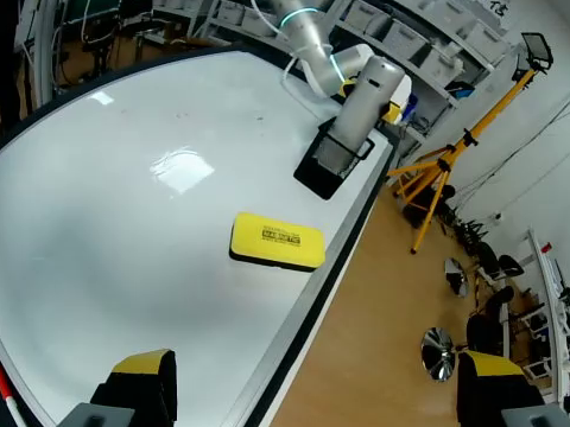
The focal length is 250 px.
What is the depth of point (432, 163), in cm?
160.3
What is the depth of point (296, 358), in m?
0.257
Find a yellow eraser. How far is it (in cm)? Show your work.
Location: (265, 241)
Edges: (231, 234), (323, 250)
Size in the image = sqrt((323 - 231)**2 + (250 - 234)**2) = 93 px
True size ~ 10.8 cm
Distance from the camera = focal length * true size / size in the image = 250 * 10.8 / 93 = 29.0 cm
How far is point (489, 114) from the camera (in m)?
1.317
